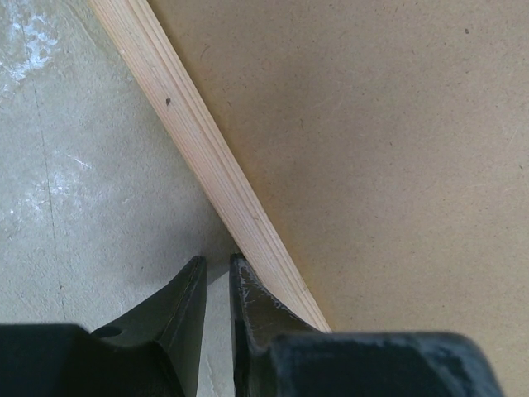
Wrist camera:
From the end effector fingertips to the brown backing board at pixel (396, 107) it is 0.097 m.
